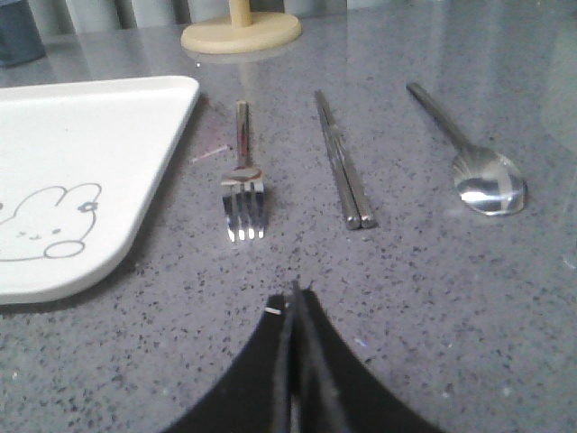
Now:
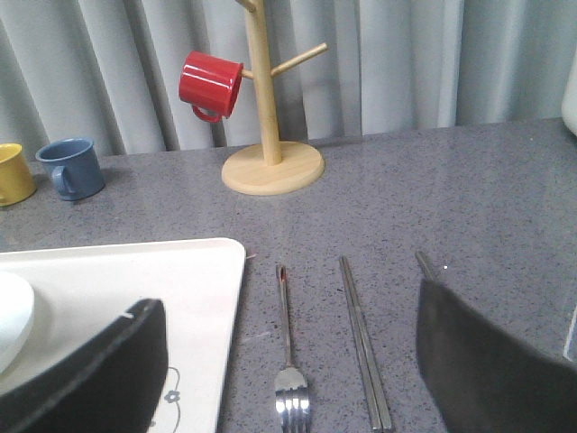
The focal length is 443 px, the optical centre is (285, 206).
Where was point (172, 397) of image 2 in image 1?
[88, 207]
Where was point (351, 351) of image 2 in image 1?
[323, 163]
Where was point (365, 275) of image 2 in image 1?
[345, 105]
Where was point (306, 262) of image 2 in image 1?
[275, 99]
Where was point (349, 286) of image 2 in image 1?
[325, 111]
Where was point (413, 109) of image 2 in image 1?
out of view
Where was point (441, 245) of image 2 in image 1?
[437, 78]
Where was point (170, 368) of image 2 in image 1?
[90, 184]
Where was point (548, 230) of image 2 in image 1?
[564, 62]
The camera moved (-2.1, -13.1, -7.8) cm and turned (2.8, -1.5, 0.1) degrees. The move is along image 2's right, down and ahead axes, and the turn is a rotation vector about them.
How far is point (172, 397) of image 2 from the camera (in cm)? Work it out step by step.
Same point in image 1: (88, 207)
Lens distortion: small
Corrected for the turn = (88, 207) rotated by (-2.8, 1.5, -0.1) degrees = (102, 229)
Disparity in y = 229 − 397 = -168 px
Pixels from centre = 229 − 206 = 23 px
Depth = (focal length × move down − pixels from centre × move ahead) ÷ disparity = (443 × (-13.1) − 23 × (-7.8)) ÷ (-168) = (-5803.3 − (-179.4)) ÷ (-168) = -5623.9 ÷ (-168) = 33.5 cm
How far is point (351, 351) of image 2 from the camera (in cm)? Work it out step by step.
Same point in image 1: (323, 163)
Lens distortion: small
Corrected for the turn = (323, 163) rotated by (-2.8, 1.5, -0.1) degrees = (335, 185)
Disparity in y = 185 − 351 = -166 px
Pixels from centre = 185 − 206 = -21 px
Depth = (focal length × move down − pixels from centre × move ahead) ÷ disparity = (443 × (-13.1) − (-21) × (-7.8)) ÷ (-166) = (-5803.3 − 163.8) ÷ (-166) = -5967.1 ÷ (-166) = 35.9 cm
